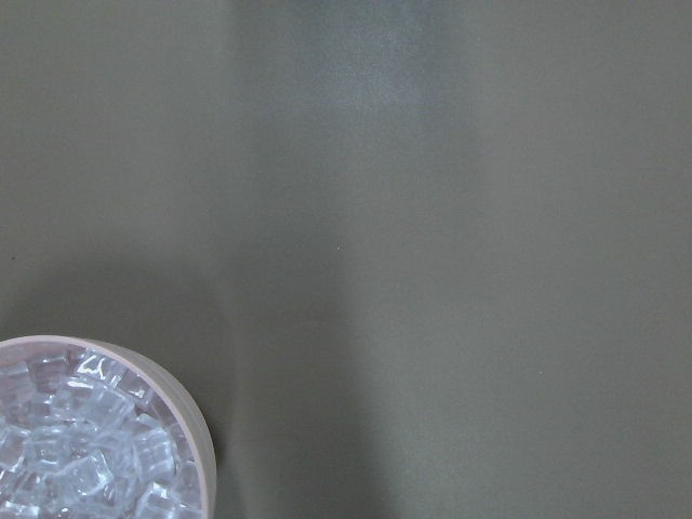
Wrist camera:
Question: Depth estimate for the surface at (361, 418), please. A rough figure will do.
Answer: It's 38 centimeters away.

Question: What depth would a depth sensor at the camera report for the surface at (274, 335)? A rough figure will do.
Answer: The depth is 39 centimeters.

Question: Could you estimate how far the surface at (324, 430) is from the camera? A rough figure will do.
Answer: Somewhere near 38 centimeters.

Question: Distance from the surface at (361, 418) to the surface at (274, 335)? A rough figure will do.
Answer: My estimate is 9 centimeters.

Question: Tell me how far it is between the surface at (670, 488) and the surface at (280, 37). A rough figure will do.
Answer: Approximately 45 centimeters.

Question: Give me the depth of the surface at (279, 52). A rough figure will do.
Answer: Around 40 centimeters.

